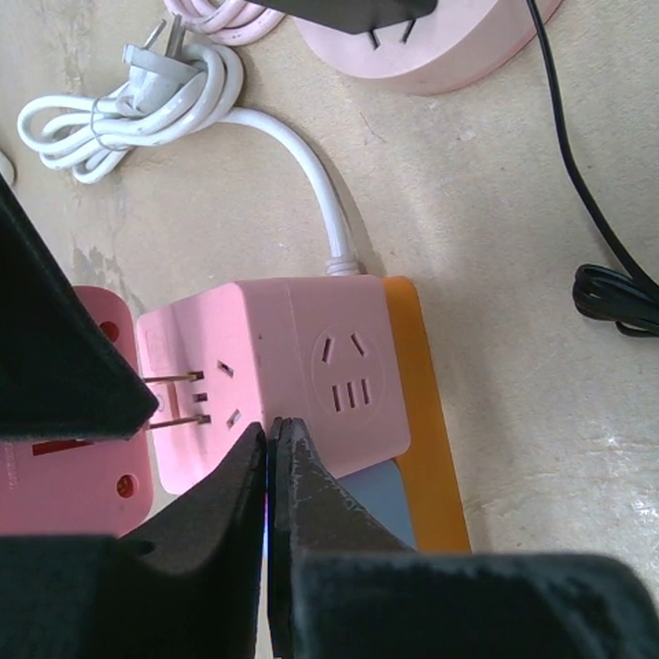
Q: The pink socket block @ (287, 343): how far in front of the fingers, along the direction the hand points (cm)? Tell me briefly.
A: Around 2.4 centimetres forward.
